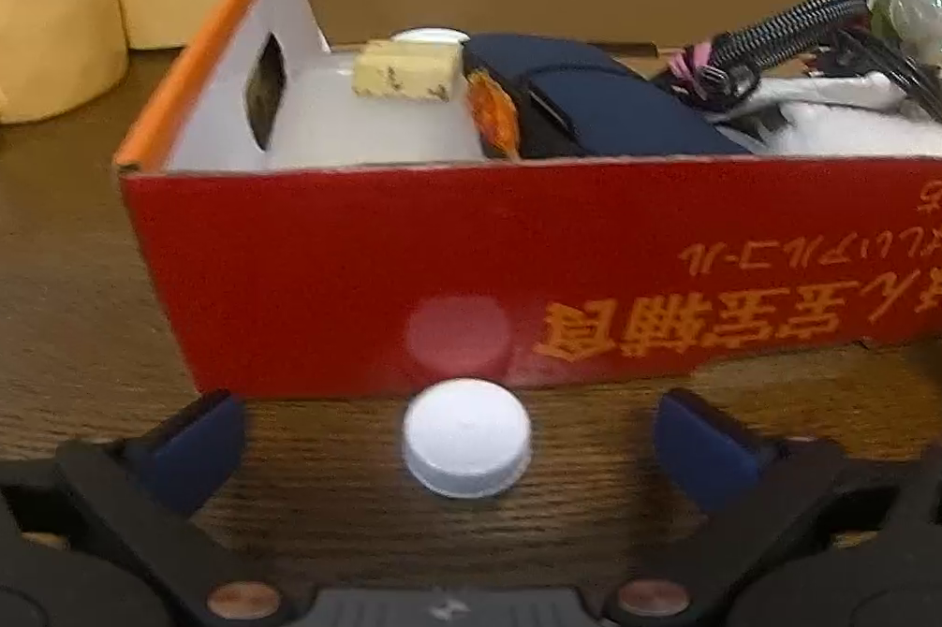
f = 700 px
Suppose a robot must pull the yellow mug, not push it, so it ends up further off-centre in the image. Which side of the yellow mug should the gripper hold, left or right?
Left
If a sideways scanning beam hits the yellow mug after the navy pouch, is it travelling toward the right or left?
Left
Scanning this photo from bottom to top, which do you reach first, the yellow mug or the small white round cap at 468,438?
The small white round cap
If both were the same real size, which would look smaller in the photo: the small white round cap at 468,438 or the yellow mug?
The yellow mug
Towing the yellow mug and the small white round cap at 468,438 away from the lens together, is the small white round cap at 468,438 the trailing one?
Yes
